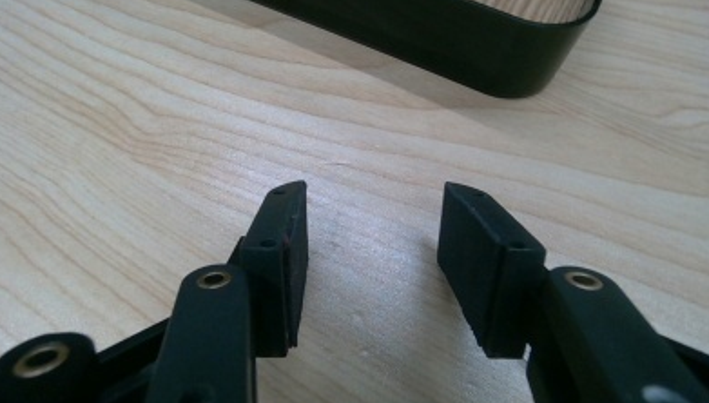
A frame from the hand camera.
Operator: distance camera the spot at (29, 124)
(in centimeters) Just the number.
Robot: 13.0
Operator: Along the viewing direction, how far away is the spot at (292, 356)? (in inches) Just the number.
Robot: 3.8
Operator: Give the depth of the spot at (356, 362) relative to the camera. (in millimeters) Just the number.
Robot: 97
